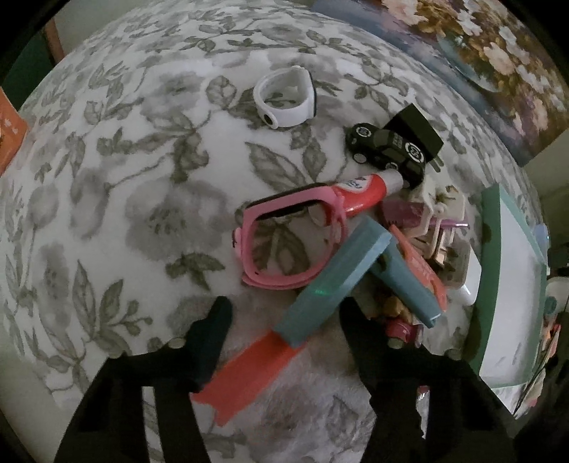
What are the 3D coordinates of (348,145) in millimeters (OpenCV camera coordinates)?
(50, -75, 150)

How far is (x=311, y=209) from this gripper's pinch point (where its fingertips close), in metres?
0.059

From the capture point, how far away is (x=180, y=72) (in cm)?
14.5

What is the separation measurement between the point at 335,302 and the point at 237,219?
0.247ft

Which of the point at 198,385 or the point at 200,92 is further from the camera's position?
the point at 200,92

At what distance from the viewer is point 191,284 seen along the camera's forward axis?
0.118m

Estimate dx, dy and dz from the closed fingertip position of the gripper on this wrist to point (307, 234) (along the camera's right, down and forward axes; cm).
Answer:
(1.5, -4.1, 0.5)

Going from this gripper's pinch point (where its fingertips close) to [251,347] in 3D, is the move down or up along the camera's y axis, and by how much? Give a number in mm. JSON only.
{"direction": "down", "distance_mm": 21}

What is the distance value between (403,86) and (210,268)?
296mm

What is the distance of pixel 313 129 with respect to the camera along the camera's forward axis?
0.502 feet

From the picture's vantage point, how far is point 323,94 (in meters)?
0.164

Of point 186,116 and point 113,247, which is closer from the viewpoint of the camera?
point 113,247

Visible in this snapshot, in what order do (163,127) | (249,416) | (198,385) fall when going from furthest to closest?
(163,127) → (249,416) → (198,385)

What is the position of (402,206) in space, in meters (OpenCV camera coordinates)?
(0.081, -0.026, 0.132)

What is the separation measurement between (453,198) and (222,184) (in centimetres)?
15.4

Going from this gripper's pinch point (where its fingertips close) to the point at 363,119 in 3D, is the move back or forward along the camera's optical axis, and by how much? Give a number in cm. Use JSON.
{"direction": "forward", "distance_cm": 3.5}

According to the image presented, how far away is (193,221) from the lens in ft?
0.412

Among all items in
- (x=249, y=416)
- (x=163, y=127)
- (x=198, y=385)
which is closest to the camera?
(x=198, y=385)

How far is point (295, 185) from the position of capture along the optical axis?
0.462 feet

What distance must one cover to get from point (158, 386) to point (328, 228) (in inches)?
4.92

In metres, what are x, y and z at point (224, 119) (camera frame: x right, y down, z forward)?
(-0.045, -0.095, 0.142)

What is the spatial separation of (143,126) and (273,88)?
114 mm

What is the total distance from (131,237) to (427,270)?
7.64 inches

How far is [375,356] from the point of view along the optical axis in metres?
0.072

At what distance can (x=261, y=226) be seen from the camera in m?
0.132

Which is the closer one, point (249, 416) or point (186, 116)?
point (249, 416)

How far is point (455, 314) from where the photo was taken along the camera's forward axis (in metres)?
0.146
